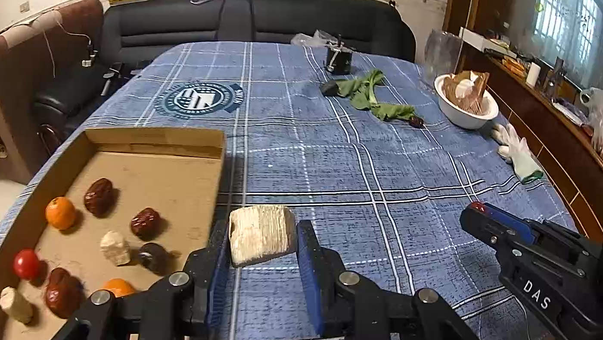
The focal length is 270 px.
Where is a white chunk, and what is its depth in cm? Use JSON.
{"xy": [261, 231], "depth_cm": 10.4}
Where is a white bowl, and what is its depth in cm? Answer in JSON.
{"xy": [464, 120], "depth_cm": 38.0}
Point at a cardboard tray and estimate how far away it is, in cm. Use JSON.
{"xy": [168, 170], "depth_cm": 29.8}
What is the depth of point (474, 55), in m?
0.859
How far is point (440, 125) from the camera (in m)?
0.400
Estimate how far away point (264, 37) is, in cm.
126.5
